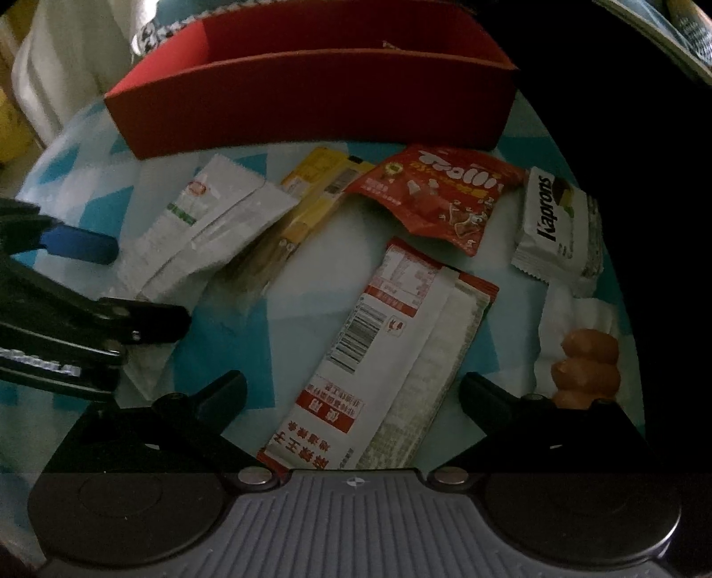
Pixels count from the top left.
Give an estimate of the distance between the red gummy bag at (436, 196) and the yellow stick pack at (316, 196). 66 millimeters
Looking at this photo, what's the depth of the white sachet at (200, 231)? 153 millimeters
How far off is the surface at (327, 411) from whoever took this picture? 135 millimeters
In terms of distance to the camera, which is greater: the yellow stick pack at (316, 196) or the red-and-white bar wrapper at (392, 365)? The yellow stick pack
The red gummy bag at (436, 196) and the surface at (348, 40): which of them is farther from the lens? The surface at (348, 40)
